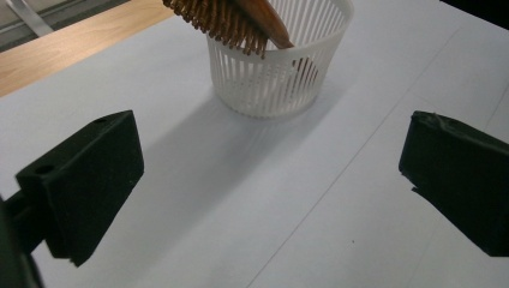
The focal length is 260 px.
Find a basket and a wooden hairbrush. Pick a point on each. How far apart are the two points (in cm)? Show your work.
Basket: pixel (268, 87), depth ≈ 22.9 cm
Wooden hairbrush: pixel (240, 22), depth ≈ 16.7 cm
Gap in the image plane ≈ 3.5 cm
Depth gap = 22.9 - 16.7 = 6.2 cm
Total distance = √(gap in the image plane² + depth gap²) = √(3.5² + 6.2²) = 7.1 cm
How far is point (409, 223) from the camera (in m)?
0.232
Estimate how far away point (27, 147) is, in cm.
23.8
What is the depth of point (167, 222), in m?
0.215
